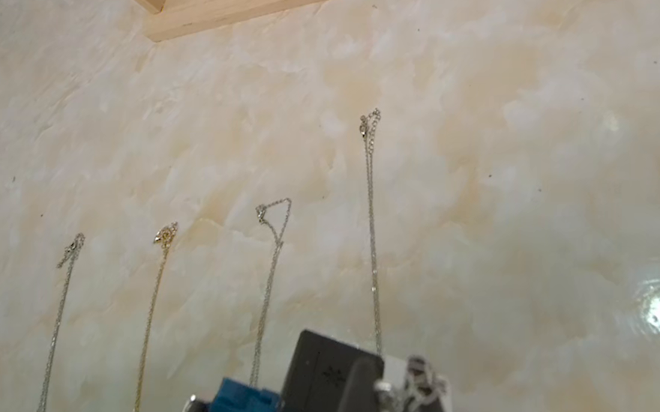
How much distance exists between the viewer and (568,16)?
26.9 cm

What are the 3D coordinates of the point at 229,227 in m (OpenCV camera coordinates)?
(-0.069, 0.011, 0.372)

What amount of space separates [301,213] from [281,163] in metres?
0.042

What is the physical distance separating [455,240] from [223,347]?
0.533 feet

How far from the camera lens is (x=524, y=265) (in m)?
0.251

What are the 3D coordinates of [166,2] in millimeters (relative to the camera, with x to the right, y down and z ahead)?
(-159, -188, 490)

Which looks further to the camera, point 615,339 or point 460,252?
point 460,252

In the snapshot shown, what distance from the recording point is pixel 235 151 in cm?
39.2

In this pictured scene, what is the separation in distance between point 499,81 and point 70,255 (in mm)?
376

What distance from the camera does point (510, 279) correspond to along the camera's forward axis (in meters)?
0.254

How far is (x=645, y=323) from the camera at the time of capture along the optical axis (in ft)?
0.709

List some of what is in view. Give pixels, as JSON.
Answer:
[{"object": "necklace", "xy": [418, 380]}]

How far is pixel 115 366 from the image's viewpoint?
15.46 inches

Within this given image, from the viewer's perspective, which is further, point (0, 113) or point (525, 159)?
point (0, 113)

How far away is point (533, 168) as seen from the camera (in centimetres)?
26.0

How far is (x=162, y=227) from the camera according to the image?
1.348 feet

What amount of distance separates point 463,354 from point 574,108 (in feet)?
0.435

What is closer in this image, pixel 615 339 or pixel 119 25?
pixel 615 339
